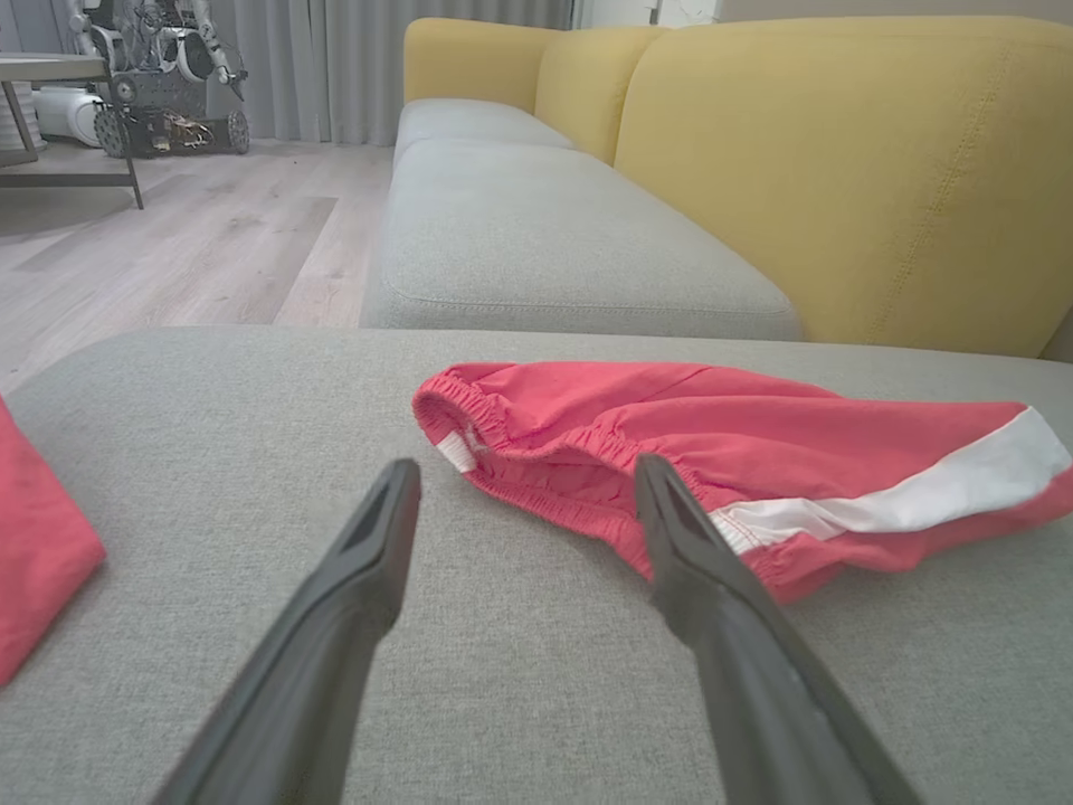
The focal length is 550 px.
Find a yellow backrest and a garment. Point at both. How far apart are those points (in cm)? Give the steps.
Yellow backrest: pixel (909, 154), depth ≈ 60.0 cm
Garment: pixel (839, 482), depth ≈ 24.0 cm
Difference in the image plane ≈ 44.6 cm
Depth difference = 60.0 − 24.0 = 36.0 cm
Straight-line distance = √(difference in the image plane² + depth difference²) = √(44.6² + 36.0²) = 57.3 cm
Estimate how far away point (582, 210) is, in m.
0.84
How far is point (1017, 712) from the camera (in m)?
0.21
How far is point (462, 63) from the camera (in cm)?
247.1
